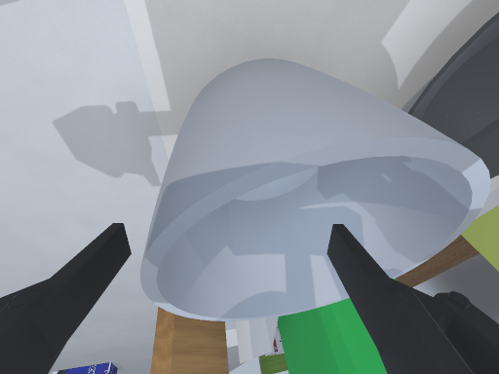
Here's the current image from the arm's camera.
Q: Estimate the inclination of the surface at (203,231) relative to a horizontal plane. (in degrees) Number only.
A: 85
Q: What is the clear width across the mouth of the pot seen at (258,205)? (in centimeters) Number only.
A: 11
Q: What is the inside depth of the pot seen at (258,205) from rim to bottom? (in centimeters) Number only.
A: 8
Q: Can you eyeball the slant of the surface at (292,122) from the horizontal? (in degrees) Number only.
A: 88
